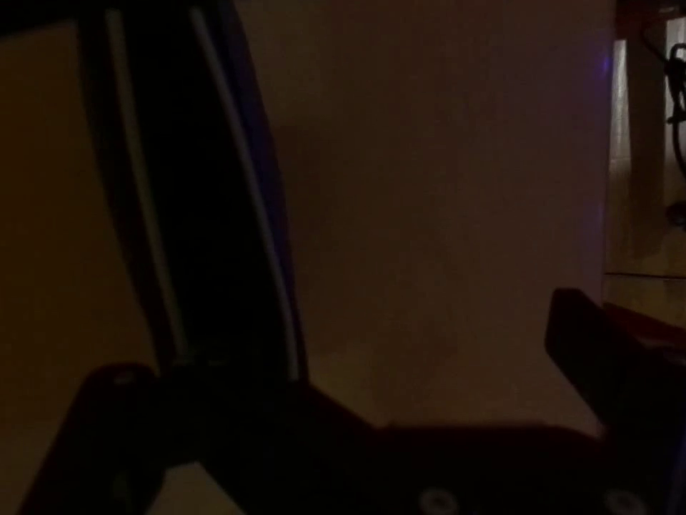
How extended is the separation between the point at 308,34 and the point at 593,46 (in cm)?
16.0

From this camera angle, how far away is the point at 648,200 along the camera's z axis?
1.224 meters

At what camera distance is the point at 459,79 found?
0.277m

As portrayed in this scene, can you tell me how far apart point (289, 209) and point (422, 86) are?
9.2 cm

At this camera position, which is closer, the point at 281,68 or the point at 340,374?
the point at 281,68

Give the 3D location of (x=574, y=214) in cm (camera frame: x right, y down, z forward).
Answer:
(13.5, -2.5, 31.7)

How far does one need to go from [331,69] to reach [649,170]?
1.179 metres

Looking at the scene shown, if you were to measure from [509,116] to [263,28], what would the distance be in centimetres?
13.9

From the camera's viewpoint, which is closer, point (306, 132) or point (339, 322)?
point (306, 132)

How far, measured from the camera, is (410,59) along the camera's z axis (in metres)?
0.267

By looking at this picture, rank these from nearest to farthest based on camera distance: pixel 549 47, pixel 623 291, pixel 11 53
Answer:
pixel 11 53
pixel 549 47
pixel 623 291

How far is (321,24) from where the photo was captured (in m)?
0.250

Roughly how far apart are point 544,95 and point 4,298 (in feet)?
0.959

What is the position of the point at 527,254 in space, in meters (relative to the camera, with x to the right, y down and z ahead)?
(0.107, -0.001, 0.313)

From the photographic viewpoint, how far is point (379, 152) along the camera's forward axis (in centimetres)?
27.2

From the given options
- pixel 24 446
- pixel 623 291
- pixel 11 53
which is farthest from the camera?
pixel 623 291

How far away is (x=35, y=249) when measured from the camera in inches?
9.09

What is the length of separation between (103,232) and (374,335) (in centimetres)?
15.0

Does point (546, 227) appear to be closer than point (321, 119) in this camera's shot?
No

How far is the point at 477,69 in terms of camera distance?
27.9 cm

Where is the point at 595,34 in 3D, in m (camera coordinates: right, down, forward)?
(0.137, -0.121, 0.295)

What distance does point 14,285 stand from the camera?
0.759ft

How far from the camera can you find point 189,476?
27.6 cm
